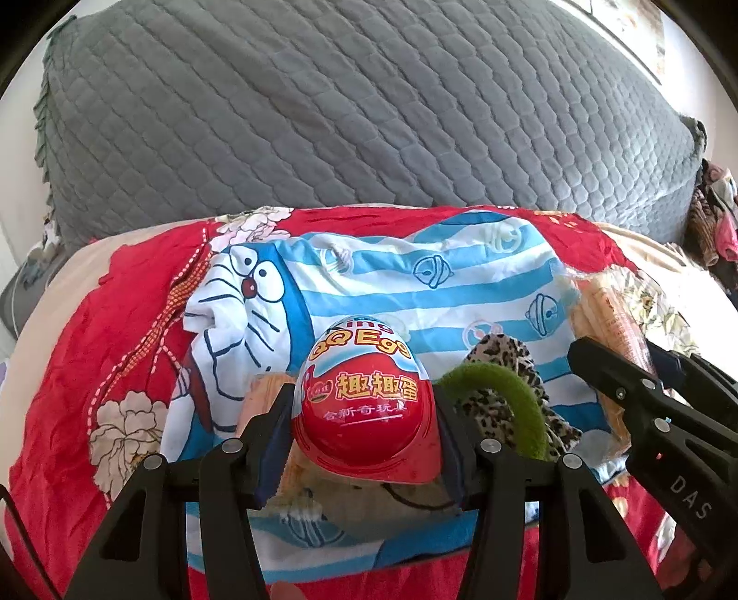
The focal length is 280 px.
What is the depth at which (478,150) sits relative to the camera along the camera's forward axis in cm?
40.2

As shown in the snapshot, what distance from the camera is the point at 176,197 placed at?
0.367m

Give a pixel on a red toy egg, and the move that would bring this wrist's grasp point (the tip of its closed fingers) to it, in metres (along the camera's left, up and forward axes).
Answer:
[367, 402], offset (-0.001, 0.009, -0.048)

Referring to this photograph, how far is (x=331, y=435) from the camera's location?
8.3 cm

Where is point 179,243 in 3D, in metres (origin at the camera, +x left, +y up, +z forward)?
(0.230, 0.089, 0.289)

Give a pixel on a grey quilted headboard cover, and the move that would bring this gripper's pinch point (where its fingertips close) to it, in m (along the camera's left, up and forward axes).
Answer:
(323, 116), offset (0.062, 0.330, 0.212)

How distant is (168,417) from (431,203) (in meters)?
0.468

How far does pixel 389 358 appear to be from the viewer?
0.299 ft

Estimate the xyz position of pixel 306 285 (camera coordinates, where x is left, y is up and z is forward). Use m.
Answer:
(0.049, 0.026, 0.235)

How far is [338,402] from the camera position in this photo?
8.3 centimetres

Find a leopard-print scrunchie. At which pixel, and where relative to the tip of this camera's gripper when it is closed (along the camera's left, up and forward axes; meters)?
[512,356], offset (-0.096, 0.009, 0.037)

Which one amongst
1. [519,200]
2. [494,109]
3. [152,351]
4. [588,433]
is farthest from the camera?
[519,200]

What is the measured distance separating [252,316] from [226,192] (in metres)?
0.295

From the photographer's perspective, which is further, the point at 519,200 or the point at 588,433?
the point at 519,200

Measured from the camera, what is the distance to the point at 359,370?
87mm

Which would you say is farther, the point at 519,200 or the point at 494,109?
the point at 519,200

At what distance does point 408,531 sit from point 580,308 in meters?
0.133

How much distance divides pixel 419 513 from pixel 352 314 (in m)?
0.163

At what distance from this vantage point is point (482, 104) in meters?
0.351

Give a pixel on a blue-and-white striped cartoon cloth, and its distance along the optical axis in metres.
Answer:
(415, 296), 0.246 metres

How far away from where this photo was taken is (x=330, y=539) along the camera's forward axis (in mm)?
107

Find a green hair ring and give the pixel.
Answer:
[512, 406]
